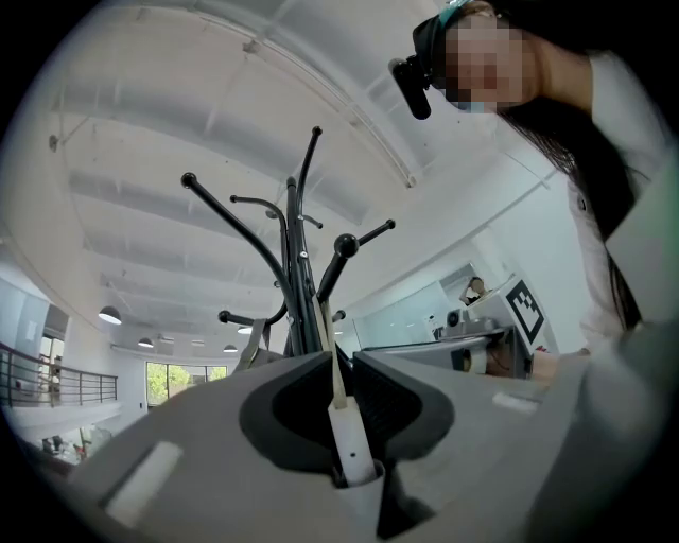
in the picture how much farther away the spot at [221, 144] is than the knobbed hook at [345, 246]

4.1 ft

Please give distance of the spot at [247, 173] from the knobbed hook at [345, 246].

8.1 ft

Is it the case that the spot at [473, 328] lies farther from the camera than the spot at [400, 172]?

no

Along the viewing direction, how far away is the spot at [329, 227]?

10.3 ft

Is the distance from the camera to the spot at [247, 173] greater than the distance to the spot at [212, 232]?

no

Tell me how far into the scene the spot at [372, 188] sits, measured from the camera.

8.2 ft

